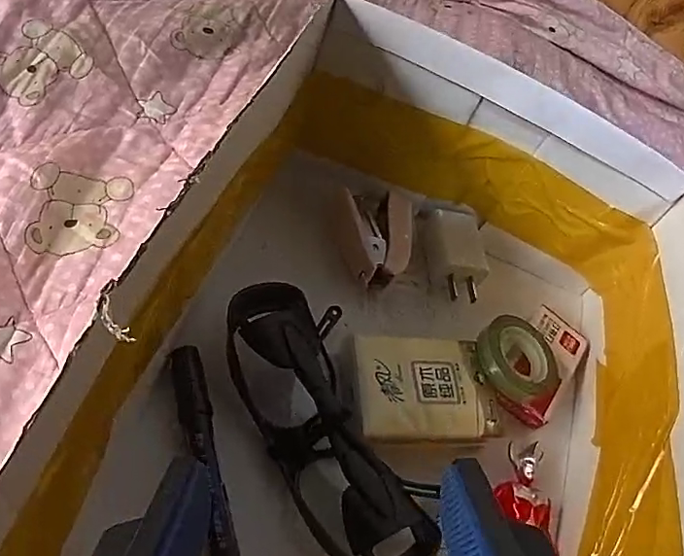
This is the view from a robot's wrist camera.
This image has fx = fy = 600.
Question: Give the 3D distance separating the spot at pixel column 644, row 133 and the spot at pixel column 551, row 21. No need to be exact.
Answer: Approximately 0.15 meters

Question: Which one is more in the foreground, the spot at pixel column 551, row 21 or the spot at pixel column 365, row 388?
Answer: The spot at pixel column 365, row 388

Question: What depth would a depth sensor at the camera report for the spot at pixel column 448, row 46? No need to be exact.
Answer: Approximately 0.28 meters

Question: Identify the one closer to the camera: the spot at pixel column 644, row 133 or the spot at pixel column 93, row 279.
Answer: The spot at pixel column 93, row 279

